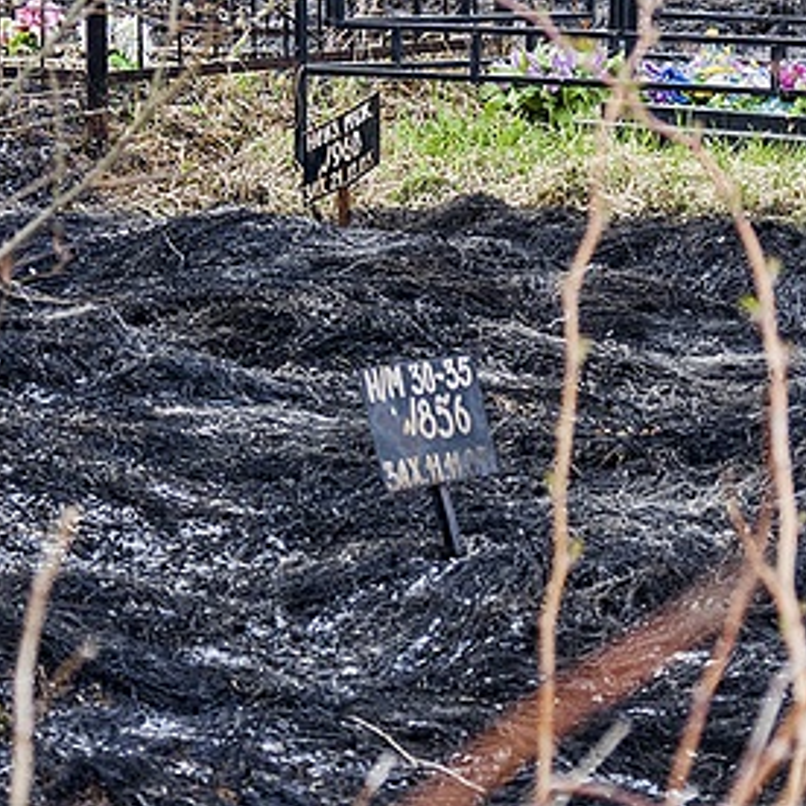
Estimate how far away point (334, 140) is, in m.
8.867
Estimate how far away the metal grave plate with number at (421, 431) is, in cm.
541.4
